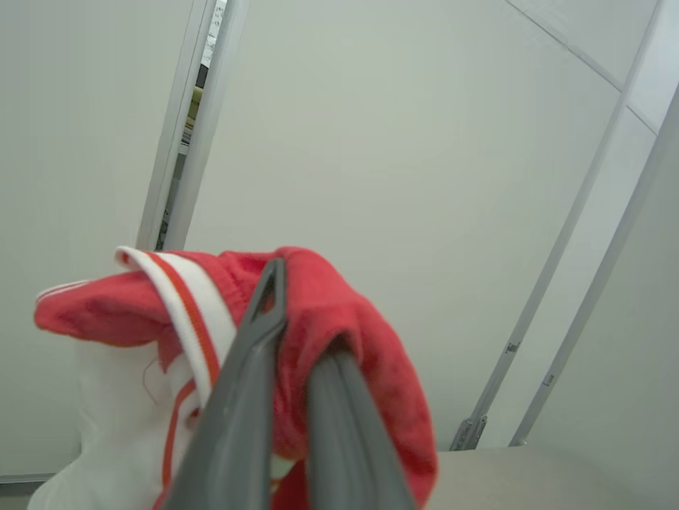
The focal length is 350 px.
The spot at [420, 100] — depth in cm? Answer: 71.0
The spot at [191, 170] closer than the spot at [503, 303]? True or false? Answer: True.
whats closer to the camera the spot at [641, 178] or the spot at [158, 222] Answer: spot at [158, 222]
Estimate how far the spot at [641, 178] lies from the spot at [420, 100] in the physical scene. [cm] Answer: 67.9
Distance of the spot at [264, 39] from camera < 130 centimeters? True or false? Answer: True.
